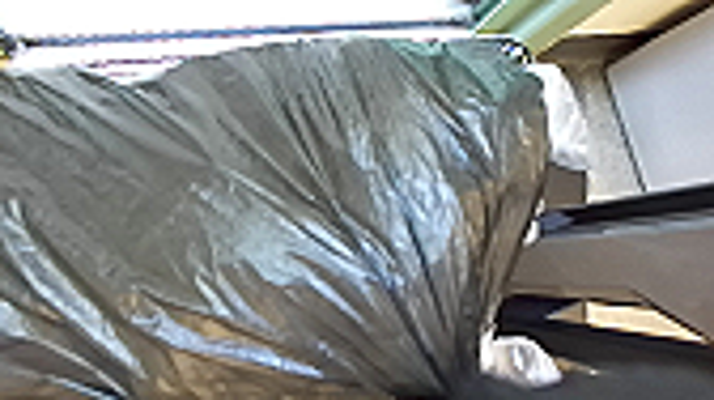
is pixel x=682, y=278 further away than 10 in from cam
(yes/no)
no
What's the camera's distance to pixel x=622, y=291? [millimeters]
209 mm
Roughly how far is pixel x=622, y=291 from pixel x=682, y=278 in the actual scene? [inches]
1.1 in
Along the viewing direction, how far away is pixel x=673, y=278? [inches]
7.5 in
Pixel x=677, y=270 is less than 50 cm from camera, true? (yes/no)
yes
